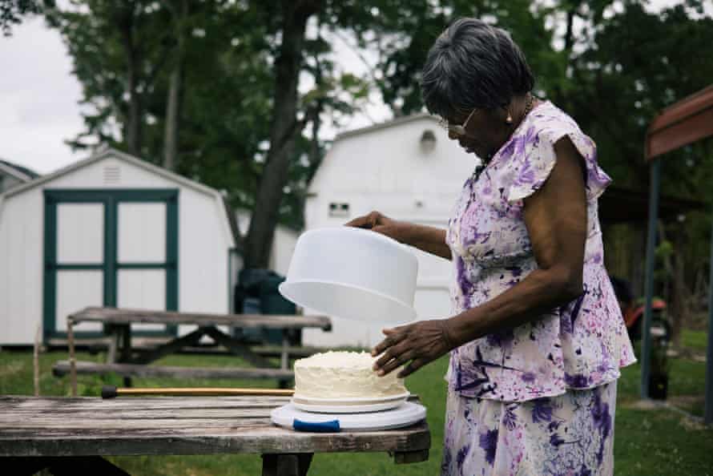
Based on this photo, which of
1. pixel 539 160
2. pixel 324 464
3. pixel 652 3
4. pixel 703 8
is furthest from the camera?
pixel 652 3

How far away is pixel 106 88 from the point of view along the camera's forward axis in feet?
95.1

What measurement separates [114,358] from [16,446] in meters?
7.02

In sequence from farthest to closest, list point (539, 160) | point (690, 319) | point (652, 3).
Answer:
point (690, 319) > point (652, 3) > point (539, 160)

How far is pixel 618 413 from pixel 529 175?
676 centimetres

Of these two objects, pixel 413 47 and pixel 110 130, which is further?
pixel 110 130

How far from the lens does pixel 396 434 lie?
2088 mm

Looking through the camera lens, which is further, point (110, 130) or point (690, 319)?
point (110, 130)

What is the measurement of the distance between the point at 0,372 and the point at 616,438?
763cm

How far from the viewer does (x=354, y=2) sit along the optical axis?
20.1m

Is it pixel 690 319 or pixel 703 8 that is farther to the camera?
pixel 690 319

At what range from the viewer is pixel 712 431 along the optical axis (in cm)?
728

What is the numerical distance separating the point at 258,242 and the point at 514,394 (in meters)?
15.6

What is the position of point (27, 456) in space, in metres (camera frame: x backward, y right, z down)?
(-2.14, -0.83, 0.55)

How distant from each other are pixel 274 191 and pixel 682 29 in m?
9.04

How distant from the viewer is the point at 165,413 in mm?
2477

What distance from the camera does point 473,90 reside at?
2.10 meters

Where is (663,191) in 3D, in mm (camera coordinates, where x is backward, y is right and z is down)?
(-23625, 8584, -1287)

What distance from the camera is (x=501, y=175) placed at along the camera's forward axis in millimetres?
2127

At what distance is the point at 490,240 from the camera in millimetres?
2127

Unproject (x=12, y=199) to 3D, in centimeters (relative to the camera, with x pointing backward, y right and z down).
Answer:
(-1431, -582, -66)

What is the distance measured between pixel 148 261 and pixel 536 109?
515 inches

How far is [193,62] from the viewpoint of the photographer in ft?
76.4
